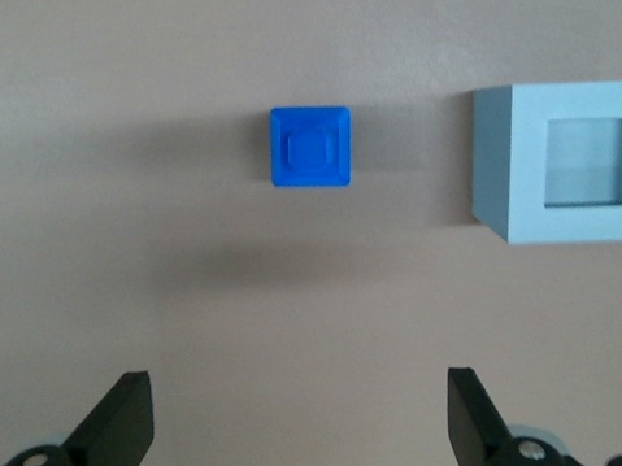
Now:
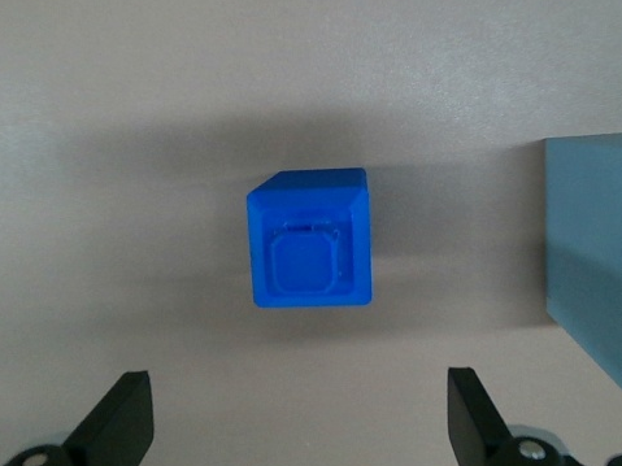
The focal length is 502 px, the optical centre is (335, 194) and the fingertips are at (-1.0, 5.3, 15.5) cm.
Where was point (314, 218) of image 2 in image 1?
[314, 125]
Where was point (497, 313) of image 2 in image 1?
[437, 215]
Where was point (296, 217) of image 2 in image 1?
[303, 124]
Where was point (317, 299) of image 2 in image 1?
[314, 178]
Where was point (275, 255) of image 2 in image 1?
[290, 144]
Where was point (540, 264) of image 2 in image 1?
[467, 178]
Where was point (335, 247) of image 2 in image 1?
[328, 142]
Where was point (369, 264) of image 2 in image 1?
[349, 159]
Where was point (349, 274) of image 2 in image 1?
[336, 162]
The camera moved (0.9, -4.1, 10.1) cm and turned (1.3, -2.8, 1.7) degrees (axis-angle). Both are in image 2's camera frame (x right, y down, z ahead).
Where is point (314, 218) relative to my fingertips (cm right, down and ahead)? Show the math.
In image 1: (314, 125)
Lens distortion: small
Corrected for the turn = (314, 125) rotated by (-1.3, 2.8, -1.7) degrees = (337, 137)
Disparity in y = 137 − 218 = -81 px
Pixels from centre = 137 − 194 = -57 px
Depth = (focal length × move down − pixels from centre × move ahead) / disparity = (502 × (-4.1) − (-57) × 10.1) / (-81) = (-2058.2 − (-575.7)) / (-81) = -1482.5 / (-81) = 18.3 cm
Right of the camera = (x − centre x) × depth / focal length = (314 − 335) × 18.3 / 502 = -0.8 cm
Down from the camera = (y − centre y) × depth / focal length = (218 − 194) × 18.3 / 502 = 0.9 cm
From the fingertips = (right, down, depth) − fingertips = (-0.8, 0.9, 18.3) − (-1.0, 5.3, 15.5) = (0.2, -4.4, 2.8) cm
Is that point where the fingertips would close? no
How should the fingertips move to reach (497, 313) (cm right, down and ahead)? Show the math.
In image 1: (437, 215)
Lens distortion: small
Corrected for the turn = (437, 215) rotated by (-1.3, 2.8, -1.7) degrees = (464, 223)
Disparity in y = 223 − 313 = -90 px
Pixels from centre = 223 − 194 = 29 px
Depth = (focal length × move down − pixels from centre × move ahead) / disparity = (502 × (-4.1) − 29 × 10.1) / (-90) = (-2058.2 − 292.9) / (-90) = -2351.1 / (-90) = 26.1 cm
Right of the camera = (x − centre x) × depth / focal length = (497 − 335) × 26.1 / 502 = 8.4 cm
Down from the camera = (y − centre y) × depth / focal length = (313 − 194) × 26.1 / 502 = 6.2 cm
From the fingertips = (right, down, depth) − fingertips = (8.4, 6.2, 26.1) − (-1.0, 5.3, 15.5) = (9.4, 0.9, 10.6) cm
Is that point where the fingertips would close? no
